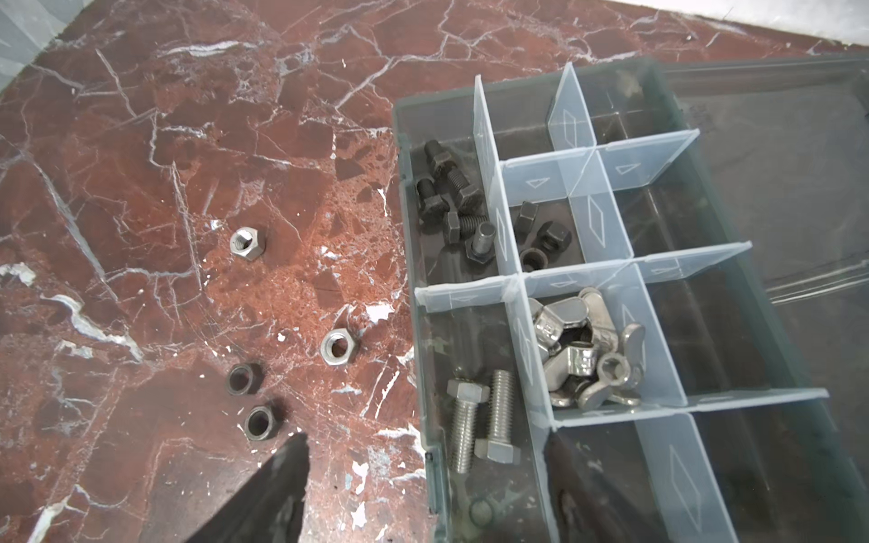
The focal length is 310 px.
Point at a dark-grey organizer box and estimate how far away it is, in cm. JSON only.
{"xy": [608, 116], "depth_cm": 26.5}
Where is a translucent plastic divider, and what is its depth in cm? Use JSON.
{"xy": [638, 159], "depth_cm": 21.1}
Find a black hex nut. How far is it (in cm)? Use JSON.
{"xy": [553, 234], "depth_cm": 21.8}
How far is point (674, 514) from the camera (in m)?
0.166
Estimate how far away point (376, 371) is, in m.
0.222
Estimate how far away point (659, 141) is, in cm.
19.5
